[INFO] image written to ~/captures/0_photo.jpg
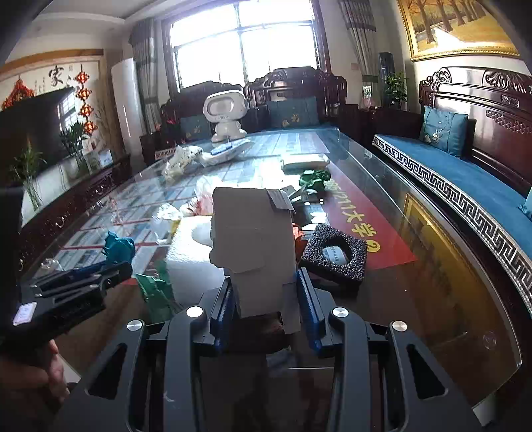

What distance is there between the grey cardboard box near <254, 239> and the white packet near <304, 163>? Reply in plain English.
A string stretched from the grey cardboard box near <254, 239> to the white packet near <304, 163> would measure 43.0cm.
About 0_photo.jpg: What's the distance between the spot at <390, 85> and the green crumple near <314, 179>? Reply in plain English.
The Euclidean distance from the spot at <390, 85> to the green crumple near <314, 179> measures 189.7cm.
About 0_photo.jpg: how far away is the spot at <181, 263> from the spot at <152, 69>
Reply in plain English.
A string stretched from the spot at <152, 69> to the spot at <181, 263> would measure 282.3cm.
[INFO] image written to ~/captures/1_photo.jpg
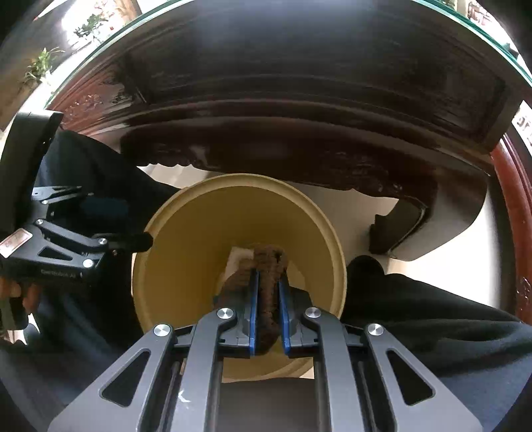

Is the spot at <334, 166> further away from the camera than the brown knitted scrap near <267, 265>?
Yes
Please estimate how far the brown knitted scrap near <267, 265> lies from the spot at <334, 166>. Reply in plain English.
The Euclidean distance from the brown knitted scrap near <267, 265> to the spot at <334, 166> measures 16.8cm.
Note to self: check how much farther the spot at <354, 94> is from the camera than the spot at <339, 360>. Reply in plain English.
Along the viewing axis, the spot at <354, 94> lies beyond the spot at <339, 360> by 10.3cm.
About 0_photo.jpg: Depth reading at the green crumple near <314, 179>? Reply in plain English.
The green crumple near <314, 179> appears at a camera distance of 36.3cm.
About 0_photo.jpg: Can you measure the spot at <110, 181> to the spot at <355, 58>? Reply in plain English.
distance from the spot at <110, 181> to the spot at <355, 58> is roughly 279.7cm
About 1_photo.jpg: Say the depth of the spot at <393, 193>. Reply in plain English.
In camera coordinates, the spot at <393, 193> has a depth of 22.3cm.
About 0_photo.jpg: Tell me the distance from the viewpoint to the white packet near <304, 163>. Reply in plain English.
Relative to the camera, the white packet near <304, 163> sits at a depth of 49.2cm.
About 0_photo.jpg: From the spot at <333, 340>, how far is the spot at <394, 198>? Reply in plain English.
Between the spot at <333, 340> and the spot at <394, 198>, the distance is 35.0cm.
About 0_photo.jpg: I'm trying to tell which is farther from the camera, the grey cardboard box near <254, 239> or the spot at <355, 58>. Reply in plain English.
As for the grey cardboard box near <254, 239> and the spot at <355, 58>, the farther away is the spot at <355, 58>.
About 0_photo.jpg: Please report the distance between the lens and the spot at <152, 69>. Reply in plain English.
The camera sees the spot at <152, 69> at a depth of 170.3cm.
